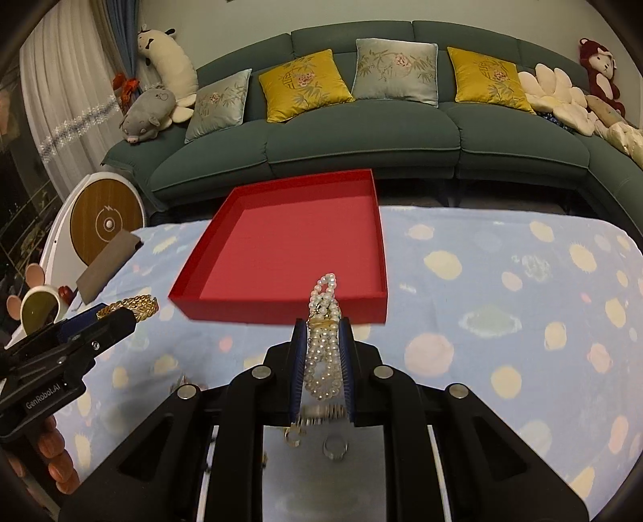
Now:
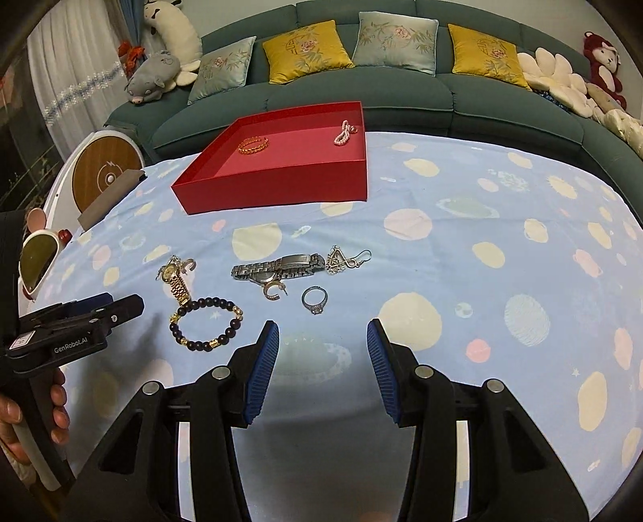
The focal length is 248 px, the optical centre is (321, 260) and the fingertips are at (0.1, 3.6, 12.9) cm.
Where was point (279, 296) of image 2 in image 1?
[301, 442]
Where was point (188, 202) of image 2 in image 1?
[188, 309]
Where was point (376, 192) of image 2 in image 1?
[395, 309]
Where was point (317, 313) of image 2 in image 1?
[339, 460]
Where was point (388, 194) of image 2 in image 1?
[409, 310]
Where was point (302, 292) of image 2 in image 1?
[323, 439]
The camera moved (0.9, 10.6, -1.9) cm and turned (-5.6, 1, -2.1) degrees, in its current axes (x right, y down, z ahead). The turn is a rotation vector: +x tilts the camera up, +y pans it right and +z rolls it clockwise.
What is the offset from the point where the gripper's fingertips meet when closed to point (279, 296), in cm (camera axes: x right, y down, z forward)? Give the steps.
Match in image 1: (301, 442)
Lens distortion: too large to triangulate
Estimated depth ≈ 19.9 cm
Right of the camera = (x − centre x) × depth ÷ focal length = (279 − 321) × 19.9 ÷ 248 = -3.4 cm
Down from the camera = (y − centre y) × depth ÷ focal length = (296 − 260) × 19.9 ÷ 248 = 2.9 cm
From the fingertips = (right, down, depth) − fingertips = (-3.4, 2.9, 19.9) − (0.1, 3.6, 12.9) = (-3.5, -0.7, 7.0) cm
Would closing now pinch that exact spot? no
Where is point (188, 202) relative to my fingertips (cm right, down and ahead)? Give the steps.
Match in image 1: (188, 309)
Lens distortion: too large to triangulate
Estimated depth ≈ 28.4 cm
Right of the camera ≈ -17.4 cm
Down from the camera ≈ -7.6 cm
From the fingertips = (right, down, depth) − fingertips = (-17.4, -7.6, 28.4) − (0.1, 3.6, 12.9) = (-17.5, -11.2, 15.5) cm
Would closing now pinch that exact spot? no
